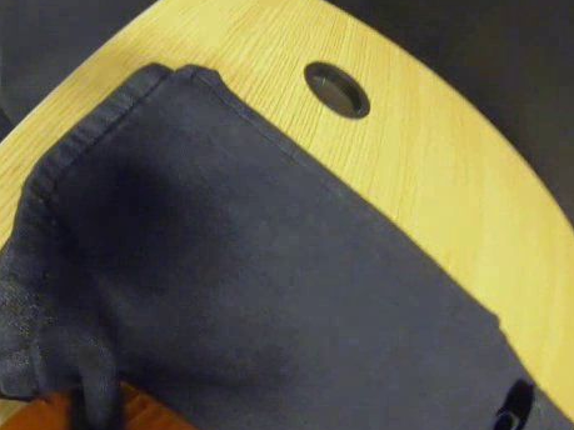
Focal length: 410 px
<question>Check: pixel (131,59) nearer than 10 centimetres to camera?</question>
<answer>no</answer>
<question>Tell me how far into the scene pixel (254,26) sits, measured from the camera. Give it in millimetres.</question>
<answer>289 millimetres</answer>
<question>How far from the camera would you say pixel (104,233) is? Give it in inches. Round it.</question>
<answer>6 inches</answer>
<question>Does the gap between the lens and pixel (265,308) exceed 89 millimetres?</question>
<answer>yes</answer>
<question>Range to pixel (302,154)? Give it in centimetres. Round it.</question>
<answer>24 centimetres</answer>
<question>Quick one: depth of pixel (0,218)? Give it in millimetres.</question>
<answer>142 millimetres</answer>
